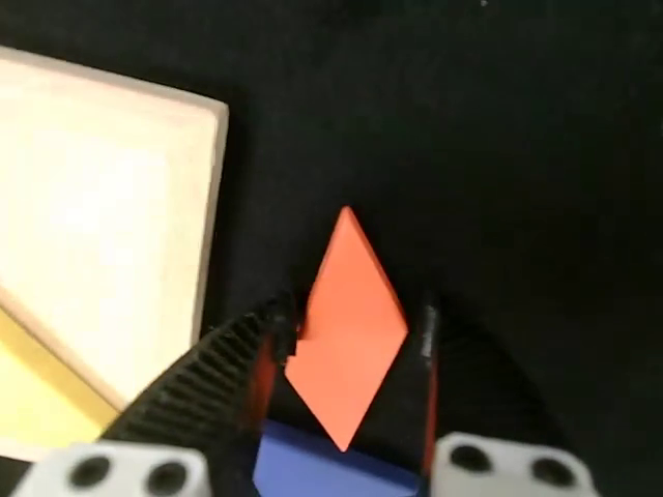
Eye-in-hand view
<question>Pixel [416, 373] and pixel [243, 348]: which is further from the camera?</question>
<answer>Pixel [416, 373].</answer>
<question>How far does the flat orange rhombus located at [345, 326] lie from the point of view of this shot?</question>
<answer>114mm.</answer>
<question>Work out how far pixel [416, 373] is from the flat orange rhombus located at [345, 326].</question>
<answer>28mm.</answer>
